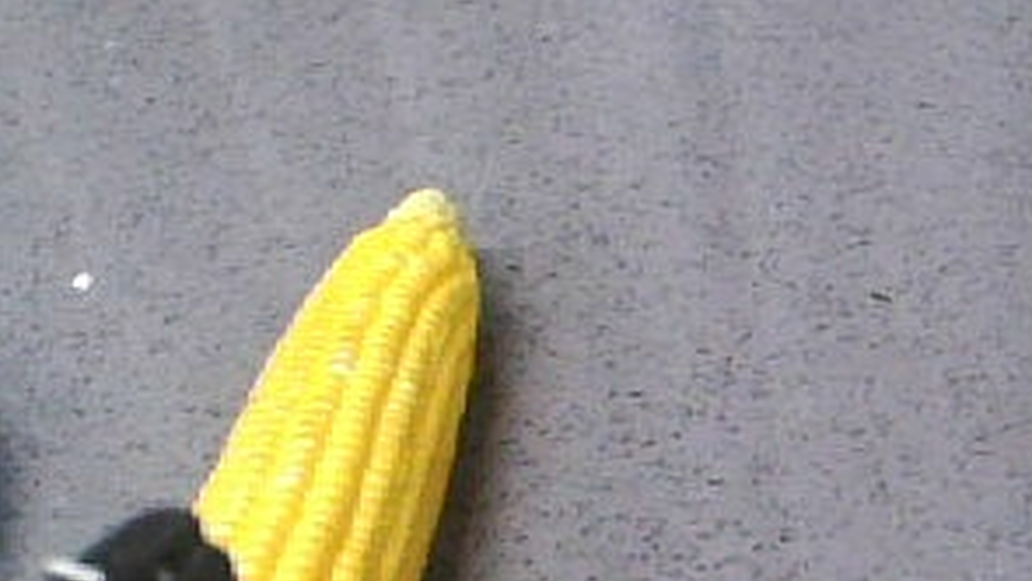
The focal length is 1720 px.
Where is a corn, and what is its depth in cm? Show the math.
Pixel: (327, 488)
Edges: (220, 462), (436, 524)
Span in the image = sqrt((436 - 220)^2 + (524 - 462)^2) = 225 px
Actual span: about 4.7 cm
Depth = focal length * actual span / span in the image = 1720 * 4.7 / 225 = 35.9 cm
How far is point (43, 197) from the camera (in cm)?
54.0
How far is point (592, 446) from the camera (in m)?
0.427
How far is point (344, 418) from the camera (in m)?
0.373
